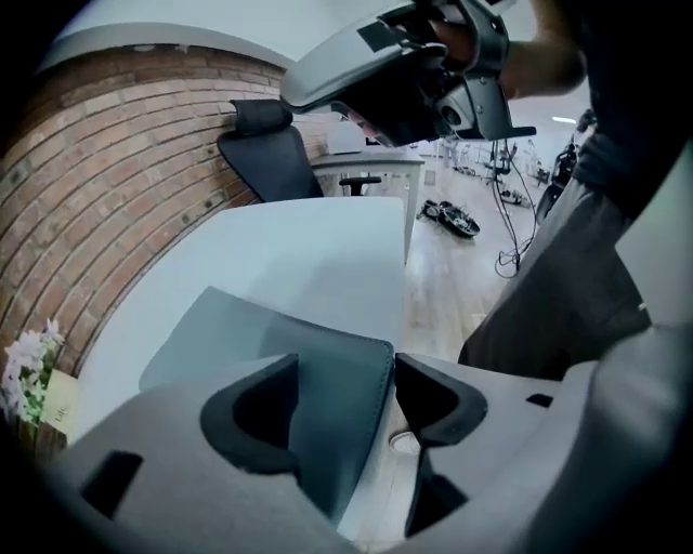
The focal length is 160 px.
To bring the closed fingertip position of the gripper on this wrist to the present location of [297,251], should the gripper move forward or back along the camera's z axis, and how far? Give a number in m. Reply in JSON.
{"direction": "forward", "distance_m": 0.113}

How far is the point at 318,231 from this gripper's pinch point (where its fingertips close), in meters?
0.200

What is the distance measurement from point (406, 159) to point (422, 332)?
0.952 m

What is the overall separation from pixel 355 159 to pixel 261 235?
855 mm

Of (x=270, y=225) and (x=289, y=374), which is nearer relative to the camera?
(x=289, y=374)

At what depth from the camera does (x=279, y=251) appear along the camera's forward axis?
230 millimetres

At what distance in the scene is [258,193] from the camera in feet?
1.795

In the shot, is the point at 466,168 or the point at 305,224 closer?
the point at 305,224

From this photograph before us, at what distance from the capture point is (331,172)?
0.878 m

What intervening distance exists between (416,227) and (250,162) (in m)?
1.485

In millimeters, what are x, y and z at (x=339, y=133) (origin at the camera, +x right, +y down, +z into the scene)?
(-49, -1122, 1045)

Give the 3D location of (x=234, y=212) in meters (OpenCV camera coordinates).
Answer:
(-0.342, -0.194, 0.427)

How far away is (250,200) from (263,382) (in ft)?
2.751

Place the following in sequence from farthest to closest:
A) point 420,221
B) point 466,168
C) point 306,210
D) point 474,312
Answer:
point 466,168 → point 420,221 → point 474,312 → point 306,210

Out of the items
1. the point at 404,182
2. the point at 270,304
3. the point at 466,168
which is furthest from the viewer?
the point at 466,168

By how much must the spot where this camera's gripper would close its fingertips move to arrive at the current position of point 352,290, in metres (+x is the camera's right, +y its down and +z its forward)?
(-0.001, -0.039, 0.053)

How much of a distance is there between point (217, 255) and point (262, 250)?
0.347 feet

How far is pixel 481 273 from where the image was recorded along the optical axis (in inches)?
40.36

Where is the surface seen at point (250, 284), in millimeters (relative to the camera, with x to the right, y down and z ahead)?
(-120, 10, 189)

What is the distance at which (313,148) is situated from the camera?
3.726 ft

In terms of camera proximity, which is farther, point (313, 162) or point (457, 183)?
point (457, 183)

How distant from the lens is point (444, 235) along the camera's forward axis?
55.00 inches

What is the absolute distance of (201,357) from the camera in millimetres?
103

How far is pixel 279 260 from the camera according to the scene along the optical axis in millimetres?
215

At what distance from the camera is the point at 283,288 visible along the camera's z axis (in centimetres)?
17.7

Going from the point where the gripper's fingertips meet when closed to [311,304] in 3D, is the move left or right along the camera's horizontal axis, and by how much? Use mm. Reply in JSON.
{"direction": "left", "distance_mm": 42}

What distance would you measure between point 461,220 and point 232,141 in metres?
1.815
